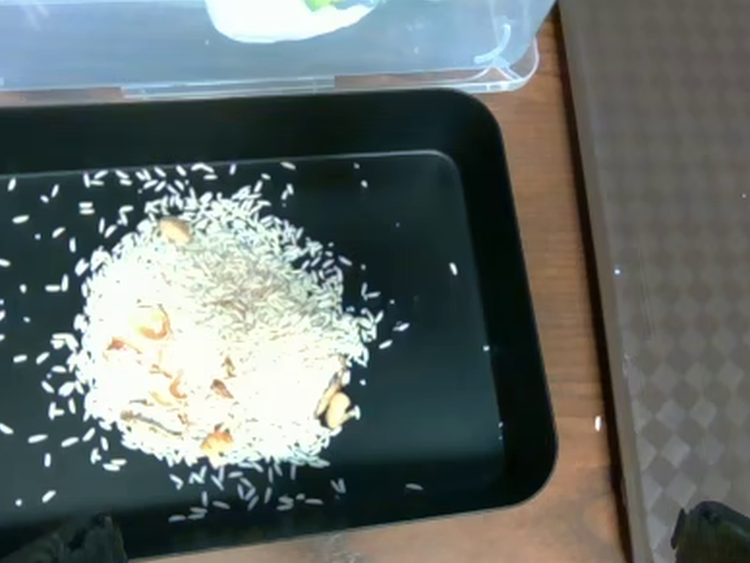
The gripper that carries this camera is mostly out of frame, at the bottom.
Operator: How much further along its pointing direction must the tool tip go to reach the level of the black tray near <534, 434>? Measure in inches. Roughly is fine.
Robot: Close to 6 in.
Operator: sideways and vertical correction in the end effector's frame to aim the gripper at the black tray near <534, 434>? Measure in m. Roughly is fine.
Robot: The sideways and vertical offset from the gripper's axis to the black tray near <534, 434> is 0.06 m right and 0.09 m down.
